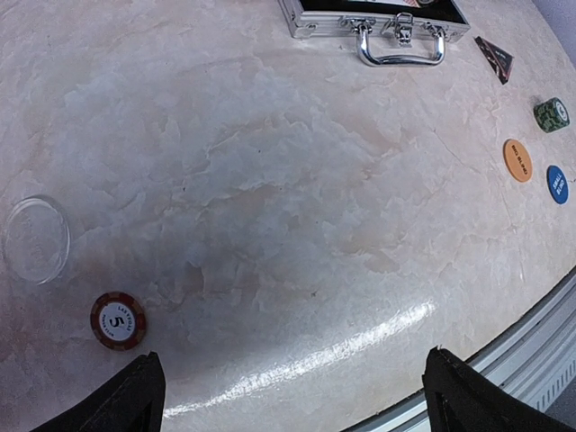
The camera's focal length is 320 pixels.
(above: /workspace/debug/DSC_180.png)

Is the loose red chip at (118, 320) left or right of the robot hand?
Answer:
left
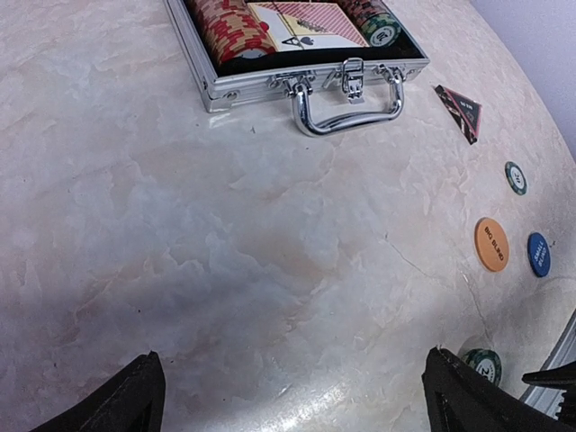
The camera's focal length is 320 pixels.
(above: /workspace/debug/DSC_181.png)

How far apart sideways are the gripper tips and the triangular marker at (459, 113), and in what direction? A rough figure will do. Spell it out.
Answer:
right seventeen centimetres
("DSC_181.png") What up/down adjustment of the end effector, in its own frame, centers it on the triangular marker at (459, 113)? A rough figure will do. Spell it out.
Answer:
up six centimetres
